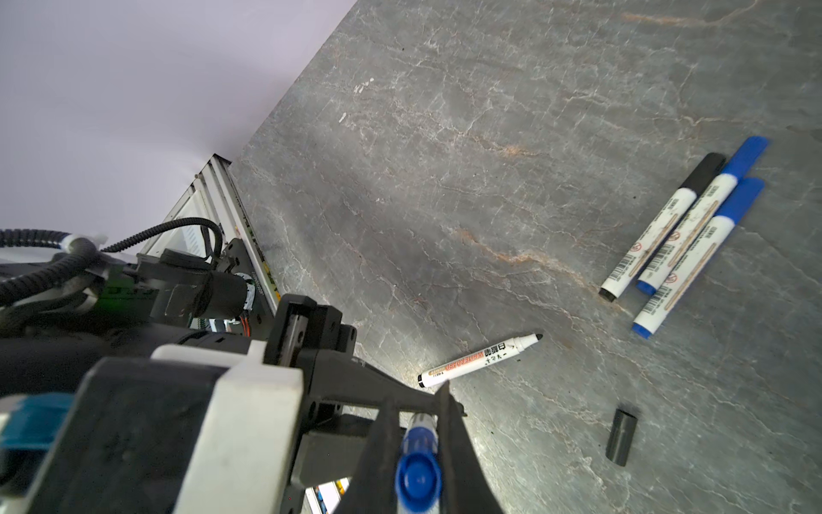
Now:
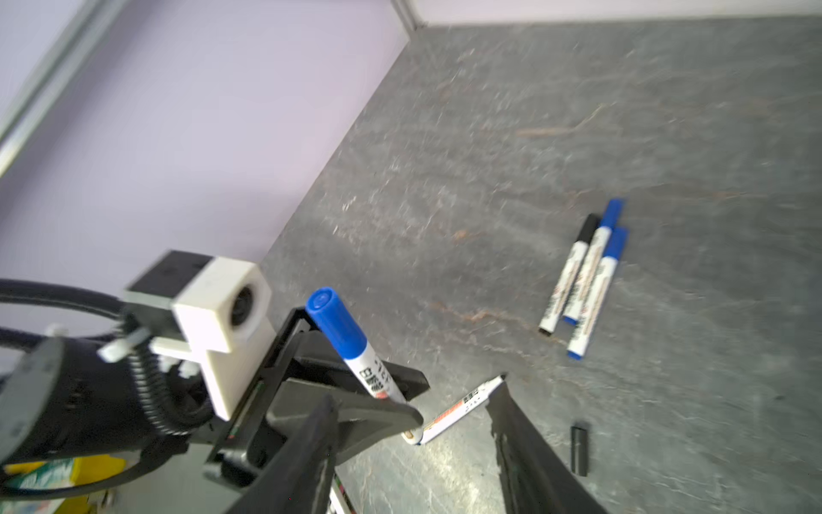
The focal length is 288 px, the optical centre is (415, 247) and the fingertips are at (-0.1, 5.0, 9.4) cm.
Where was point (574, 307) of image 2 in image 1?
[657, 273]
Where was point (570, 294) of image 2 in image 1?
[655, 256]
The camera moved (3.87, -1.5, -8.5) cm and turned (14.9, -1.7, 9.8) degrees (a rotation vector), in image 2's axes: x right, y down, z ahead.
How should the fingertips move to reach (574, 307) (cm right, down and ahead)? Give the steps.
In image 1: (657, 273)
Lens distortion: small
With the camera's turn undone = (657, 273) rotated by (-14.9, 1.7, -9.8) degrees = (690, 307)
Shift in x = 690 − 574 = 116 px
Pixels from centre = 690 − 415 = 275 px
Depth = (focal length × move right − pixels from centre × move ahead) ÷ shift = (288 × 3.87 − 275 × (-8.5)) ÷ 116 = (1114.56 − (-2337.5)) ÷ 116 = 3452.06 ÷ 116 = 29.8 cm
Right of the camera ≈ 16.4 cm
Down from the camera ≈ 5.8 cm
Offset = (right, down, depth) − fingertips = (16.4, 5.8, 29.8) − (-0.1, 5.0, 9.4) = (16.5, 0.8, 20.4) cm
Would the fingertips close on that exact spot? no
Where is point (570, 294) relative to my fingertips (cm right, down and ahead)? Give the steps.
In image 1: (655, 256)
Lens distortion: small
With the camera's turn undone = (655, 256) rotated by (-14.9, 1.7, -9.8) degrees = (680, 289)
Shift in x = 680 − 570 = 110 px
Pixels from centre = 680 − 415 = 265 px
Depth = (focal length × move right − pixels from centre × move ahead) ÷ shift = (288 × 3.87 − 265 × (-8.5)) ÷ 110 = (1114.56 − (-2252.5)) ÷ 110 = 3367.06 ÷ 110 = 30.6 cm
Right of the camera ≈ 16.5 cm
Down from the camera ≈ 4.7 cm
Offset = (right, down, depth) − fingertips = (16.5, 4.7, 30.6) − (-0.1, 5.0, 9.4) = (16.6, -0.3, 21.2) cm
Would the fingertips close on that exact spot? no
